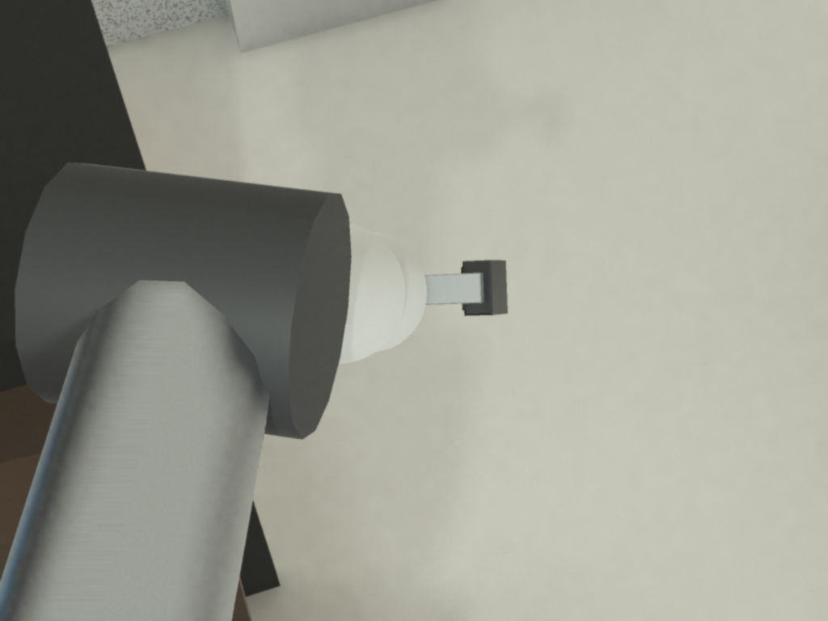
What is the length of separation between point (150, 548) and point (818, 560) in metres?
1.436

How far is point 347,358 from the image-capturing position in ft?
2.120

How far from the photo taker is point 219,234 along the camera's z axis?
50.0cm

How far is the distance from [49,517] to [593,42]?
1.887 metres

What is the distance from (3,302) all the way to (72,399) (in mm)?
742

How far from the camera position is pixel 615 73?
2178 mm

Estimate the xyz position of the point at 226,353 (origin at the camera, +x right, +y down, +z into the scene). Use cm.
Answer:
(-6.2, 1.4, 48.3)

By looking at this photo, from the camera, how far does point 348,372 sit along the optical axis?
1908mm

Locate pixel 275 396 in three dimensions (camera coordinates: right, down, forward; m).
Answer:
(-0.048, 0.030, 0.501)

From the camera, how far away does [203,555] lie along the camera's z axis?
0.428m

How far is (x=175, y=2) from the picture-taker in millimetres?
2236

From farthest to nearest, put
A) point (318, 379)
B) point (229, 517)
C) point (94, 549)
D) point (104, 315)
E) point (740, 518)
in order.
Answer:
1. point (740, 518)
2. point (318, 379)
3. point (104, 315)
4. point (229, 517)
5. point (94, 549)

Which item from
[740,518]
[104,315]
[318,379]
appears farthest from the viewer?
[740,518]

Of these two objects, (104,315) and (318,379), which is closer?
(104,315)

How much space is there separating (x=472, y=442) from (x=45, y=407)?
992 mm

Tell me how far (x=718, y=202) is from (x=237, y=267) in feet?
5.305

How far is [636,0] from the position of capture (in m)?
2.262

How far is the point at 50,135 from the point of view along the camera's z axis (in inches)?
41.20

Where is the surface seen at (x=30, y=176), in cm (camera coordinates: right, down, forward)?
(-28.2, -9.8, 107.3)

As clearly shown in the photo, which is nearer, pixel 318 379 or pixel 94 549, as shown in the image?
pixel 94 549

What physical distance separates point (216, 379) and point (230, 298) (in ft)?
0.109

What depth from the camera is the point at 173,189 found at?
1.699ft
